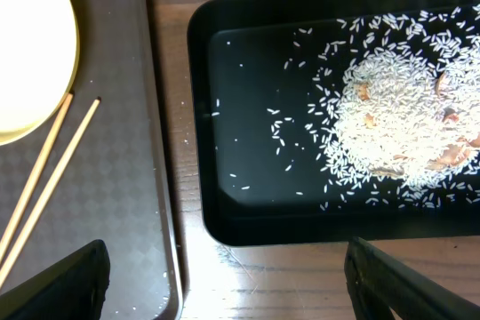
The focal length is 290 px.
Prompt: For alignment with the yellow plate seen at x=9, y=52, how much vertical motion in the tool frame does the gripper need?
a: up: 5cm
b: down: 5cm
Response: a: up: 5cm

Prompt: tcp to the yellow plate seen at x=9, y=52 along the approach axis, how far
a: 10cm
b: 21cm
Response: b: 21cm

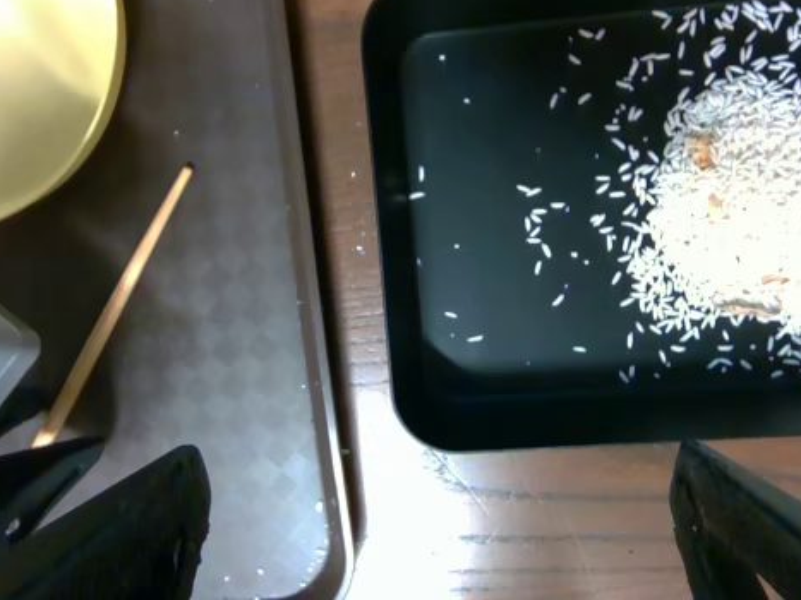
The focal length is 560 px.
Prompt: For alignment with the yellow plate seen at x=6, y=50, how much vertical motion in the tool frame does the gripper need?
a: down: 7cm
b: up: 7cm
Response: b: up: 7cm

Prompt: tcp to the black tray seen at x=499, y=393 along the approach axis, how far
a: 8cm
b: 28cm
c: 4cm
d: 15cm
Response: d: 15cm

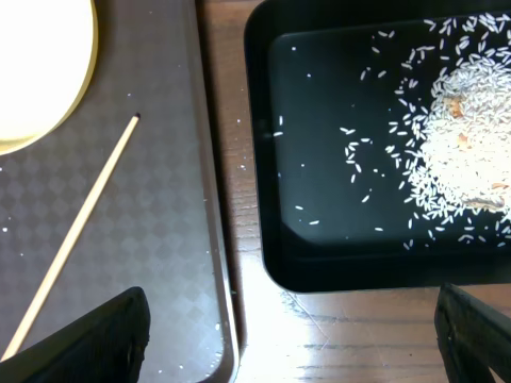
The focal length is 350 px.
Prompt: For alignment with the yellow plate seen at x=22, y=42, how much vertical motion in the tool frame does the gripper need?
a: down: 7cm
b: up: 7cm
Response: b: up: 7cm

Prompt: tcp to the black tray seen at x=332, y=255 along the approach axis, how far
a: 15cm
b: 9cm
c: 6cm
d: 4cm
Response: a: 15cm

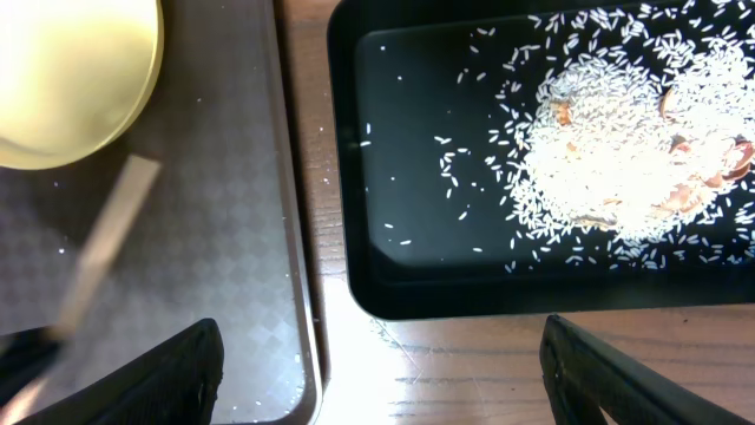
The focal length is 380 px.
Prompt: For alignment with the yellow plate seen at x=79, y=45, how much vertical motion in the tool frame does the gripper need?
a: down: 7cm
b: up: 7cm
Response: b: up: 7cm

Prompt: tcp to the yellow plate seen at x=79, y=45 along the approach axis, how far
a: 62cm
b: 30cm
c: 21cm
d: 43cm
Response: c: 21cm

